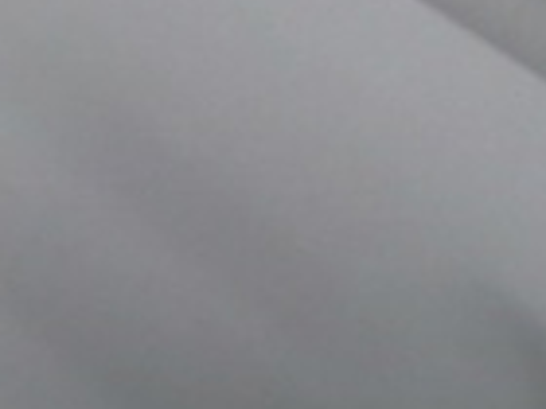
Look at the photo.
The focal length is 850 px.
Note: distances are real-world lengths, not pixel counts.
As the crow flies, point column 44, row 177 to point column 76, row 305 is 2 cm.
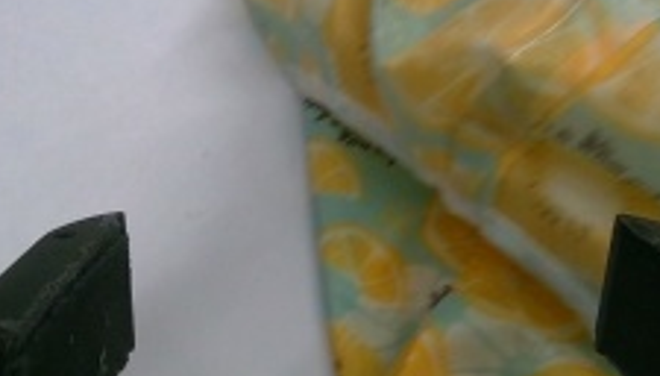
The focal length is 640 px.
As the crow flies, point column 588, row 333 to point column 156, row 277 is 12 cm.
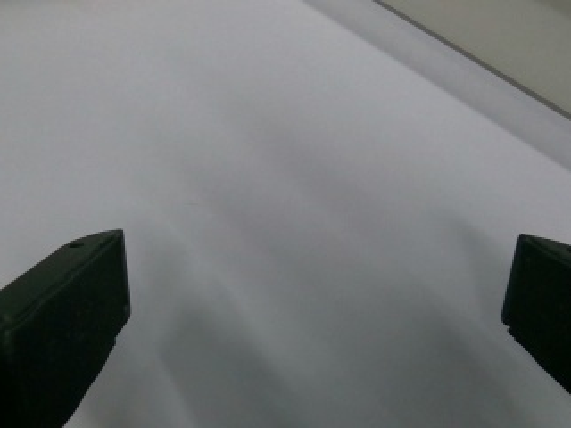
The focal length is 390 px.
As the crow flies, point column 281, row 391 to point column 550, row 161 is 11 cm.
